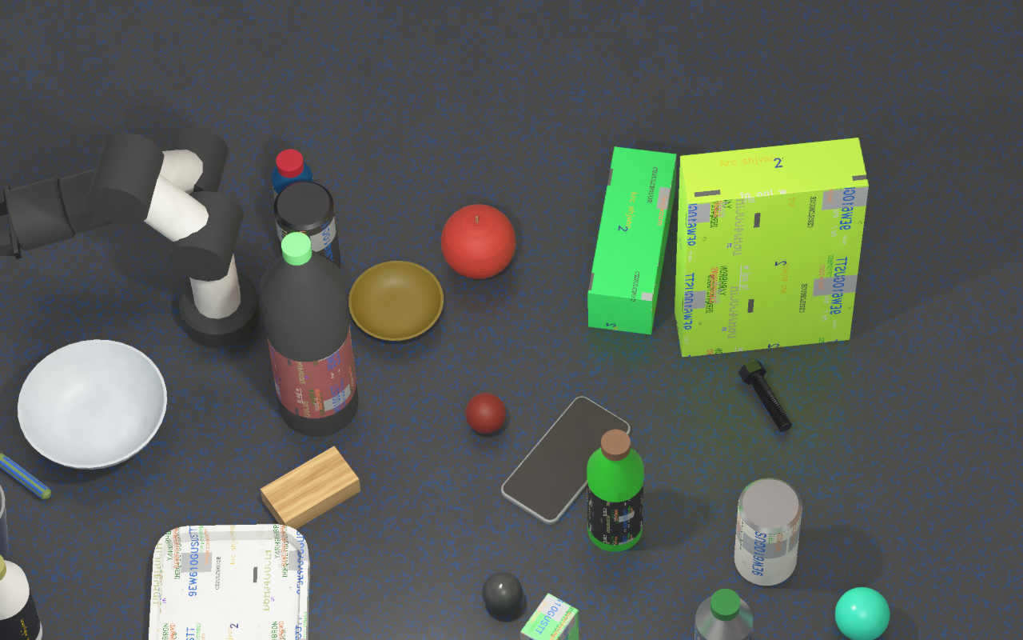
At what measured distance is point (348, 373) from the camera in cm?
341.7

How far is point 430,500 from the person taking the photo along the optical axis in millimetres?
3437

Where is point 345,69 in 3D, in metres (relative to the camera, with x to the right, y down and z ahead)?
(-0.195, -0.295, 3.752)

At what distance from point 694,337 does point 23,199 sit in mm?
750

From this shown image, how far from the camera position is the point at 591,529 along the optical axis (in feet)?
11.11

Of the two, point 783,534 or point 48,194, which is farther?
point 48,194

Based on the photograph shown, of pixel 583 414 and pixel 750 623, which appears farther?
pixel 583 414

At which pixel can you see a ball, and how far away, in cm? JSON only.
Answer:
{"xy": [862, 614], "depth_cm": 329.2}

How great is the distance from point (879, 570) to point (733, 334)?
31.3 cm

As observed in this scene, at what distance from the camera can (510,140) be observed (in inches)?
145.34

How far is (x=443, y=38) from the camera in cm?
377.3

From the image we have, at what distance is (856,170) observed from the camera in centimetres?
329.2

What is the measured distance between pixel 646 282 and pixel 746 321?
11.8cm

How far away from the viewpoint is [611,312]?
3518mm

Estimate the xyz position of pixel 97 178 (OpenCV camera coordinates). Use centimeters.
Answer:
(-43.3, -14.8, 334.0)

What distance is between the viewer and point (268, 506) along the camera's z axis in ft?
11.25

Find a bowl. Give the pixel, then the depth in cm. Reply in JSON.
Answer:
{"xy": [92, 404], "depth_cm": 350.8}

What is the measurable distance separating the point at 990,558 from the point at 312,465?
73.1cm
